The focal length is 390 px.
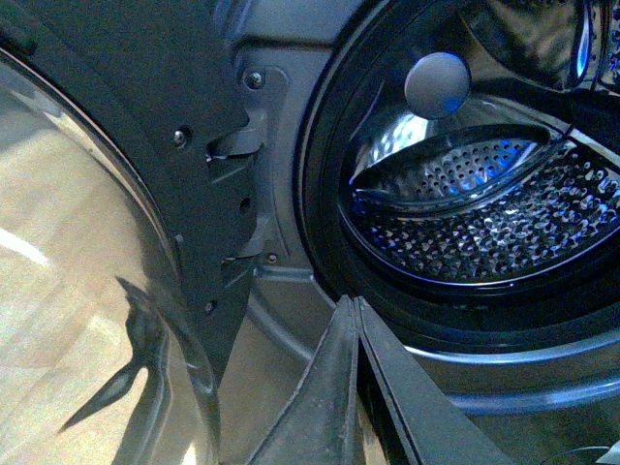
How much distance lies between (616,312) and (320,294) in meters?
0.29

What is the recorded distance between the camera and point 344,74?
22.8cm

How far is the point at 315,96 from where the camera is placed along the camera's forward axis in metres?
0.24

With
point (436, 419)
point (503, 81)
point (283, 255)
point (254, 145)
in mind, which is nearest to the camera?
point (436, 419)

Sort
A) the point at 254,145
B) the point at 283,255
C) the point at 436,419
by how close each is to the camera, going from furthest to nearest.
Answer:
1. the point at 283,255
2. the point at 254,145
3. the point at 436,419

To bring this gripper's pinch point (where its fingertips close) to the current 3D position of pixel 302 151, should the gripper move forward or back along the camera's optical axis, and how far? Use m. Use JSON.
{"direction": "forward", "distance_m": 0.156}

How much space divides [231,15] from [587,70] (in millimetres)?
630

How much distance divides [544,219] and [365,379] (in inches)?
27.04

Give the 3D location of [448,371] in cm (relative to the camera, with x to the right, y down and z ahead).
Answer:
(13.8, 13.3, 38.4)

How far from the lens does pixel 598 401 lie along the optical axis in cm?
38.6

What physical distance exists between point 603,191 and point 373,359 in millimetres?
674

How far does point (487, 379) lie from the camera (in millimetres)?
386

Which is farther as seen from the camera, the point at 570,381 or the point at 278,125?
the point at 570,381

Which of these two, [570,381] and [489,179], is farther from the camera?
[489,179]

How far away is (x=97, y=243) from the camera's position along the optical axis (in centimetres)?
11.7

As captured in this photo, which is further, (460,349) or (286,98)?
(460,349)

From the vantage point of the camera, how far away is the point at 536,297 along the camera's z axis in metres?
0.40

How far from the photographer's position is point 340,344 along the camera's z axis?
0.08m

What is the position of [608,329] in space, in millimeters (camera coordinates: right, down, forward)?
(279, 85, 357)

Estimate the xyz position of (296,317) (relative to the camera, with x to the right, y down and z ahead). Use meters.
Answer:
(-0.011, 0.069, 0.339)

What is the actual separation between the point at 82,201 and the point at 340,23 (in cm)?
17.2

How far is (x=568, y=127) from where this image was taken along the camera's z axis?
664mm

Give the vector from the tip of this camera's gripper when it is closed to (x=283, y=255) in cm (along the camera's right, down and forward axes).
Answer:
(-3.1, -0.5, 20.6)

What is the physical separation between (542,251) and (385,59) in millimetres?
520

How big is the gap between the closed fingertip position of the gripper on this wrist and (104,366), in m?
0.08

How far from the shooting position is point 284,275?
1.041ft

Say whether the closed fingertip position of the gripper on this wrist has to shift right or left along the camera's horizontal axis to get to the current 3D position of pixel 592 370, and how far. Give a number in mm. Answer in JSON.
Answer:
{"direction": "right", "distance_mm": 263}
